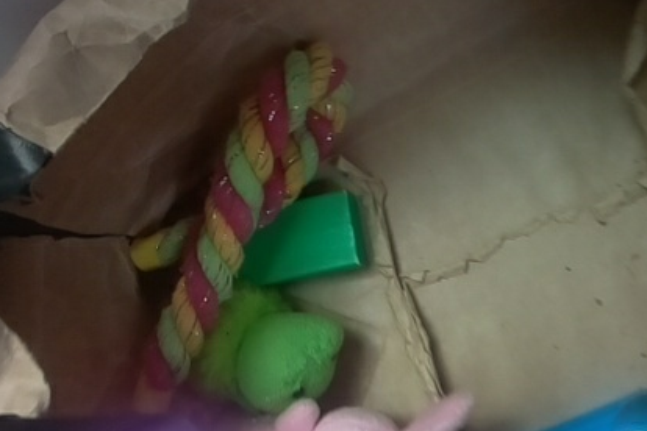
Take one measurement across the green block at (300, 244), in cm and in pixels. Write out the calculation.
True size ≈ 2.9 cm
Edge pixels: (292, 205), (307, 279)
Size in the image = √((307 - 292)² + (279 - 205)²) = 76 px
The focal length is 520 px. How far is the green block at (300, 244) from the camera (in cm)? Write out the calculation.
Depth = focal length · true size / size in the image = 520 · 2.9 / 76 = 19.8 cm
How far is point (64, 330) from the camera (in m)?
0.145
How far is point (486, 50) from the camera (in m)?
0.206
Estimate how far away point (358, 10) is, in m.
0.176
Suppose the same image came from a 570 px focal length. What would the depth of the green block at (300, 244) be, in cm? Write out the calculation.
Depth = focal length · true size / size in the image = 570 · 2.9 / 76 = 21.8 cm
